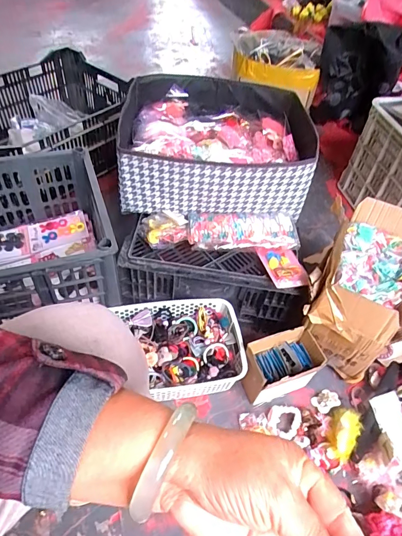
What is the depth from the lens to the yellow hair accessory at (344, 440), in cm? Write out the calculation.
Edges: (357, 412), (339, 464)
Physical size across the view ~ 10.9 cm
Size in pixels = sqrt((357 - 339)**2 + (464 - 412)**2) = 55 px
Focal length ~ 370 px
Distance = focal length * physical size / size in pixels = 370 * 10.9 / 55 = 73.3 cm
